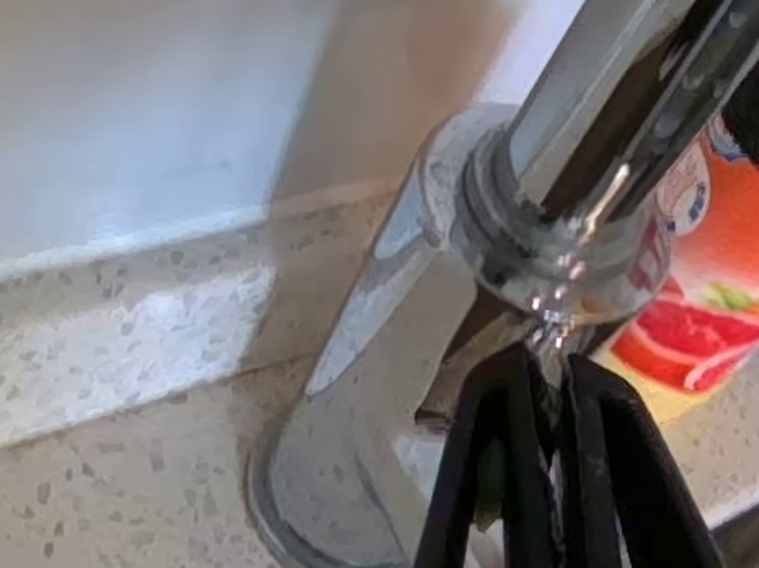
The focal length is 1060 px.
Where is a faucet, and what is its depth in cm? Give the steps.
Pixel: (521, 242)
Endpoints: (454, 115), (667, 242)
Size in pixels = sqrt((667 - 454)^2 + (242 - 115)^2) = 248 px
Actual size ≈ 4.1 cm
Depth = focal length * actual size / size in pixels = 1060 * 4.1 / 248 = 17.5 cm
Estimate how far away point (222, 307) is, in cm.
22.9
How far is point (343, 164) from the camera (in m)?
0.230
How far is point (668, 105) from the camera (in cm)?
14.6
